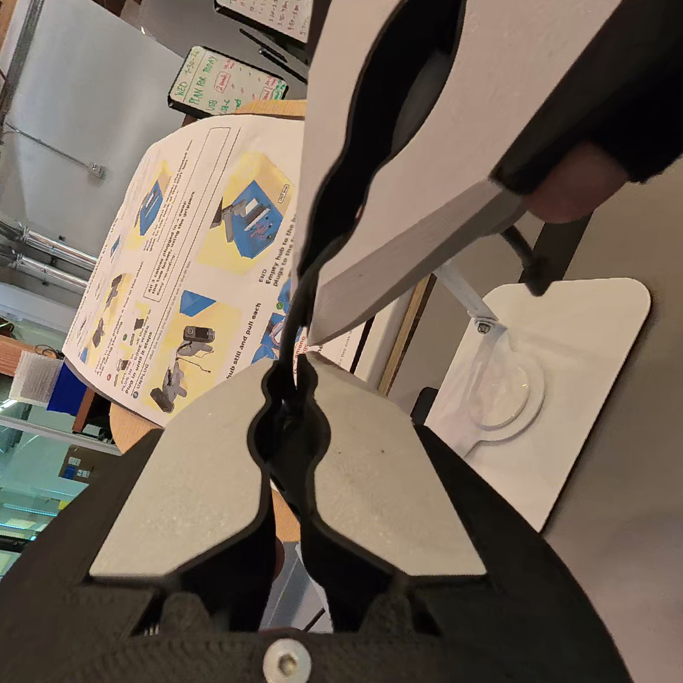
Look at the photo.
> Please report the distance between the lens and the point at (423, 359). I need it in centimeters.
51.4 cm from the camera.
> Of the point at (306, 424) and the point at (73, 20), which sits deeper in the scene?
It's the point at (73, 20).
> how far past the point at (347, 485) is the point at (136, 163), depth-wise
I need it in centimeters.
Looks like 386.6 cm.
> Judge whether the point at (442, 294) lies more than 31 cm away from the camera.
Yes.
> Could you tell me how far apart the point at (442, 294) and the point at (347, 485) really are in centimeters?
Close to 48.4 cm.
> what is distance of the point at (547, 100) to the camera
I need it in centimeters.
That's 7.3 cm.
